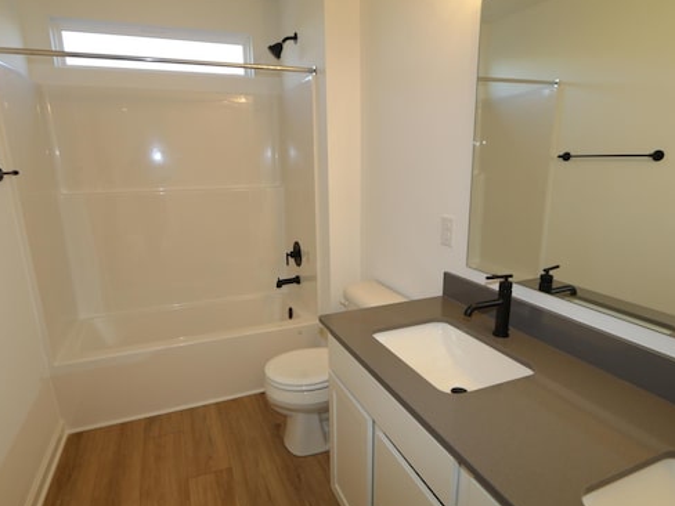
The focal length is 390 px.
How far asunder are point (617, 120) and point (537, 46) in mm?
389

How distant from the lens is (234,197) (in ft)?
10.2

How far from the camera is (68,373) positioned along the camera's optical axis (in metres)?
2.08

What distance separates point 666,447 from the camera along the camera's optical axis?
760mm

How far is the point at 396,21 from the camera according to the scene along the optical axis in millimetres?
1798

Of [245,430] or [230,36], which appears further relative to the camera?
[230,36]

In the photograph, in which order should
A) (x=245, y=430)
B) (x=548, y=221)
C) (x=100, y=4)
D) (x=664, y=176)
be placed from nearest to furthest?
(x=664, y=176), (x=548, y=221), (x=245, y=430), (x=100, y=4)

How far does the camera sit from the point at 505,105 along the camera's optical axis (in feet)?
4.41

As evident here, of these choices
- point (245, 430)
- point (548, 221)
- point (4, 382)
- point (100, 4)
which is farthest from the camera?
point (100, 4)

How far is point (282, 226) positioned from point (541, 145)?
7.52 ft

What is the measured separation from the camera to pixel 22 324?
5.96 feet

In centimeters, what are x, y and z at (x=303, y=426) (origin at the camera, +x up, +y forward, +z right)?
(-87, 194, -17)

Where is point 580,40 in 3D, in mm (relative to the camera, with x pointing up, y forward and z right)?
(569, 1078, 652)

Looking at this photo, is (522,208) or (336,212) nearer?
(522,208)

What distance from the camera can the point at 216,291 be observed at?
3.17 meters

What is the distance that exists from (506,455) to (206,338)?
191 centimetres

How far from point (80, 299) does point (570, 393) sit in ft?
9.95

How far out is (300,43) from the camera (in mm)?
2497

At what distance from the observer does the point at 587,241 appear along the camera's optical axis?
1.10 meters

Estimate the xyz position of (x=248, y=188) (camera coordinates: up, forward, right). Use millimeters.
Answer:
(502, 3123, -702)

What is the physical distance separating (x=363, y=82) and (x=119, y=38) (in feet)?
5.95

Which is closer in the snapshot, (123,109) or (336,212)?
(336,212)

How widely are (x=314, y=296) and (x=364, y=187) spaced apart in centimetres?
82
